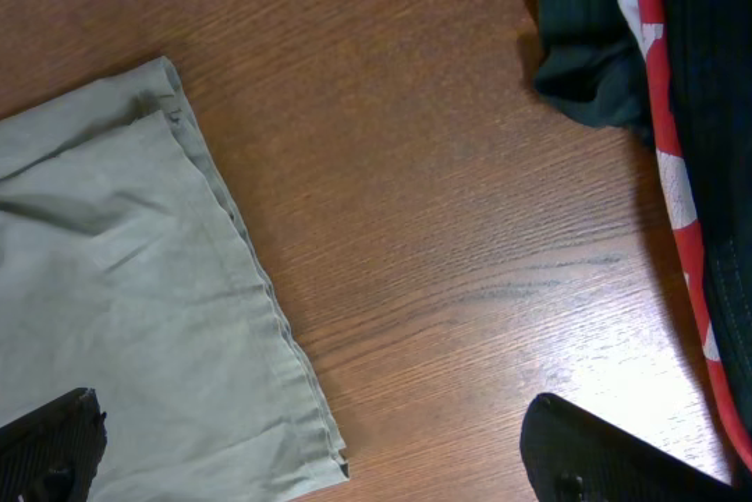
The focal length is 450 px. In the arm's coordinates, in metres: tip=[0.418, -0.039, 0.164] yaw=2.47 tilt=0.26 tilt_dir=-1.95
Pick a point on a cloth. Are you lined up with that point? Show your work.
Cloth: pixel (67, 272)
Where the gripper would land: (336, 255)
Error right in the picture ≈ -0.169 m
Error up in the picture ≈ -0.014 m
Picture right, in the arm's axes = (cos(yaw), sin(yaw)) = (cos(2.47), sin(2.47)) = (-0.783, 0.622)
Picture up, in the arm's axes = (-sin(yaw), cos(yaw)) = (-0.622, -0.783)
Move = error right × picture right + error up × picture up = -0.169 × (-0.783, 0.622) + (-0.014) × (-0.622, -0.783) = (0.141, -0.094) m
Goal = tip + move = (0.418, -0.039) + (0.141, -0.094) = (0.559, -0.133) m
Distance to move = √(0.141² + (-0.094)²) = 0.169 m
Lined up (within 0.02 m)? 0.169 ≥ 0.02, so no
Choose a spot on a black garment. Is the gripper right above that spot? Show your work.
Black garment: pixel (589, 81)
Where the gripper would land: (336, 255)
Error right in the picture ≈ 0.125 m
Error up in the picture ≈ 0.093 m
Picture right, in the arm's axes = (cos(yaw), sin(yaw)) = (cos(2.47), sin(2.47)) = (-0.783, 0.622)
Picture up, in the arm's axes = (-sin(yaw), cos(yaw)) = (-0.622, -0.783)
Move = error right × picture right + error up × picture up = 0.125 × (-0.783, 0.622) + 0.093 × (-0.622, -0.783) = (-0.156, 0.005) m
Goal = tip + move = (0.418, -0.039) + (-0.156, 0.005) = (0.262, -0.034) m
Distance to move = √((-0.156)² + 0.005²) = 0.156 m
Lined up (within 0.02 m)? 0.156 ≥ 0.02, so no
